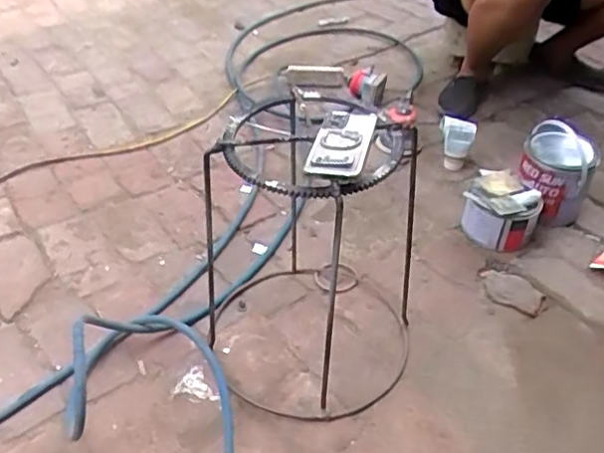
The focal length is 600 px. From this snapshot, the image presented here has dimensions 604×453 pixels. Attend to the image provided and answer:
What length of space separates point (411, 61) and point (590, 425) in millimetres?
1447

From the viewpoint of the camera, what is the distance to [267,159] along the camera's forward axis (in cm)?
157.0

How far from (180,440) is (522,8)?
120.0cm

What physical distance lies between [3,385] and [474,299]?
86.2cm

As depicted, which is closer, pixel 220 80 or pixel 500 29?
pixel 500 29

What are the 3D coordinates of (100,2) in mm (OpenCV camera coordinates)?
(-758, -845, 2275)

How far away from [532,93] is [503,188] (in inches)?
25.45

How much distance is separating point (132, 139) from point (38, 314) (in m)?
0.606

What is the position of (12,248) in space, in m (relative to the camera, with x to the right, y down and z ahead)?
(-0.596, 0.045, 1.239)

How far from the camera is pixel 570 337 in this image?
111.8 cm

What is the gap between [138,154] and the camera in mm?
1534

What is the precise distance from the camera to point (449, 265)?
1259mm

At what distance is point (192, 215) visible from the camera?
132.1 centimetres

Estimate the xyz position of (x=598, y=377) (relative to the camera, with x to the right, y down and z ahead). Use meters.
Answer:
(0.521, 0.266, 1.060)

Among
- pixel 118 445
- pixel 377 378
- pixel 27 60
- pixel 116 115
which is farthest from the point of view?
pixel 27 60

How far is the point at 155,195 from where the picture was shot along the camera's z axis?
1420 millimetres

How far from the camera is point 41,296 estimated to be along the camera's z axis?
1144 millimetres

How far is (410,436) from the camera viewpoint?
95.2cm

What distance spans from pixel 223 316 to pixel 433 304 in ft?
1.329

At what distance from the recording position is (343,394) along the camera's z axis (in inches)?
39.54

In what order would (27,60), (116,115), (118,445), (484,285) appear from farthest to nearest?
(27,60) > (116,115) > (484,285) > (118,445)

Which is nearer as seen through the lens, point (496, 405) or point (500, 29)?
point (496, 405)
